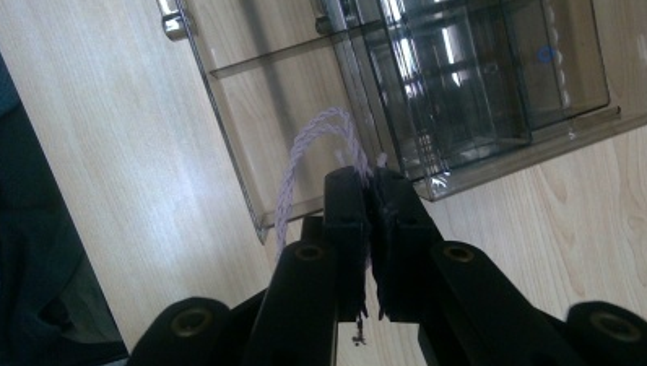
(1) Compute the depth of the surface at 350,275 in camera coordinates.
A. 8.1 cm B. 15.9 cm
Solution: A
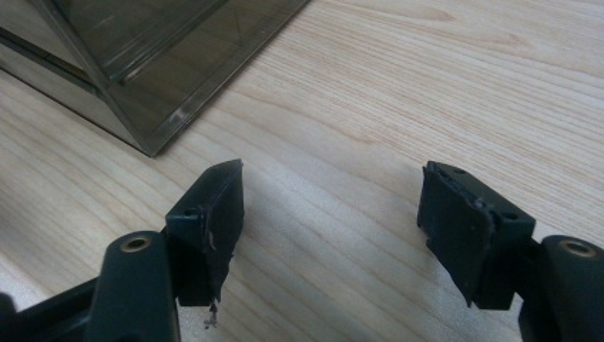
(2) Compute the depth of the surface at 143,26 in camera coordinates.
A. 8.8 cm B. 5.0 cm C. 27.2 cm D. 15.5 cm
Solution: A
